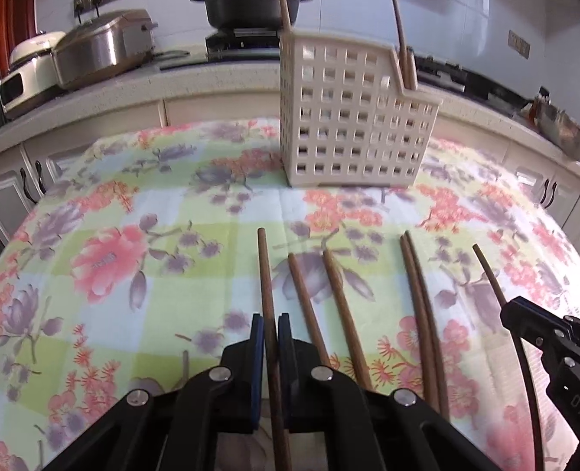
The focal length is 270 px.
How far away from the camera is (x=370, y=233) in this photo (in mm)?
216

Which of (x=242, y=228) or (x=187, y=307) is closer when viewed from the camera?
(x=187, y=307)

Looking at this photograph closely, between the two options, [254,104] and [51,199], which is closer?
[51,199]

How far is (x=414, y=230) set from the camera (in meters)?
0.224

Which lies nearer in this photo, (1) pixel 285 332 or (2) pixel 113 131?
(1) pixel 285 332

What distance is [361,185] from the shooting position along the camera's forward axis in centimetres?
27.3

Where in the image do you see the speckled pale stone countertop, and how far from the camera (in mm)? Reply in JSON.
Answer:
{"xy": [99, 98], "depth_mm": 321}

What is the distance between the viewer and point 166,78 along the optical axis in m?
0.327

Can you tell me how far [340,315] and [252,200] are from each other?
13.2cm

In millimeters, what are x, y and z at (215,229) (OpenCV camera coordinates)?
(-60, -5, 209)

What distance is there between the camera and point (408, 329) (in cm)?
15.2

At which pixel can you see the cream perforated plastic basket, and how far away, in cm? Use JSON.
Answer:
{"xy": [355, 115], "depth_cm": 21.0}

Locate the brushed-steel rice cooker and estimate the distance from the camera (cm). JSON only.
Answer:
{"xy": [103, 59], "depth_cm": 43.3}

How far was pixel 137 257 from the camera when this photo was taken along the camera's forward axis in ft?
0.598

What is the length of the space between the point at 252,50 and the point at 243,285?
55.0cm

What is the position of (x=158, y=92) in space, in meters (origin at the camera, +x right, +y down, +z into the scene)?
(-0.198, -0.230, 0.339)

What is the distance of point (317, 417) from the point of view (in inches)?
2.30

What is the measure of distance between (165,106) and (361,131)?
33.7cm

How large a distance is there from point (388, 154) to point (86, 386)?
1.008 ft

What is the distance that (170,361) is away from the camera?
0.127m
